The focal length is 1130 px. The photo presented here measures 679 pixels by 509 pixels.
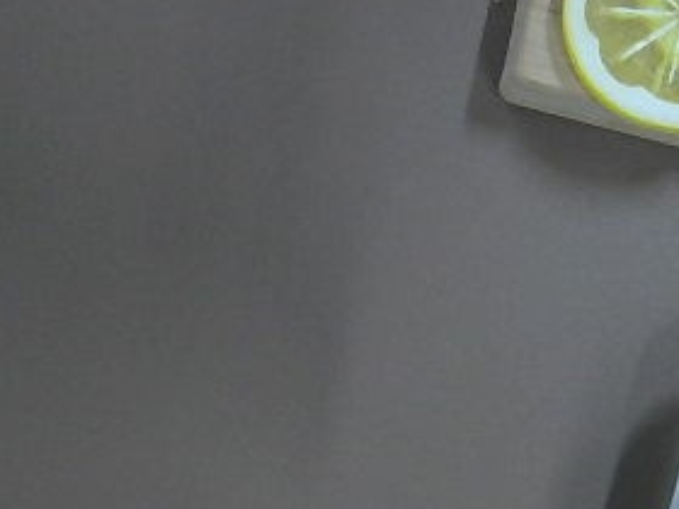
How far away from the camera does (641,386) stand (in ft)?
0.955

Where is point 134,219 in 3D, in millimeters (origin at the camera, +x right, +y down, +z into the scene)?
(-52, -9, 287)

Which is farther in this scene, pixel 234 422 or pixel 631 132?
pixel 631 132

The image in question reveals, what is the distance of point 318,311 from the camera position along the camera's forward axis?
0.941 ft

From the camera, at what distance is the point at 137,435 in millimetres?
275

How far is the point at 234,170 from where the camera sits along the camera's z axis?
0.959ft

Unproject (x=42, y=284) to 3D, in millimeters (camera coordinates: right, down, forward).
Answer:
(-74, 8, 281)

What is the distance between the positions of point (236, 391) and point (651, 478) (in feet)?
0.355

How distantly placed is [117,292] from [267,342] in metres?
0.040

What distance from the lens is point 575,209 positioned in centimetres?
30.0

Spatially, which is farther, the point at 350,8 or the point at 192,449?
the point at 350,8

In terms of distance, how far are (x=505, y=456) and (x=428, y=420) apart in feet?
0.072

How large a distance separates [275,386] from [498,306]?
0.061m

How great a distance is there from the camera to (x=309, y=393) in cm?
28.2

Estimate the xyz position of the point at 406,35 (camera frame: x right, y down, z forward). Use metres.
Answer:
(0.018, -0.058, 0.305)

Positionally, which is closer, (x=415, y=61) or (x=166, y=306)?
(x=166, y=306)

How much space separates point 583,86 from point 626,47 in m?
0.014

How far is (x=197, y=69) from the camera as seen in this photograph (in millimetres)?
297

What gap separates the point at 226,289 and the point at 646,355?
110mm

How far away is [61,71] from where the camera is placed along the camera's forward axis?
0.293 meters

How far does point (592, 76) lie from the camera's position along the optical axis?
0.285m
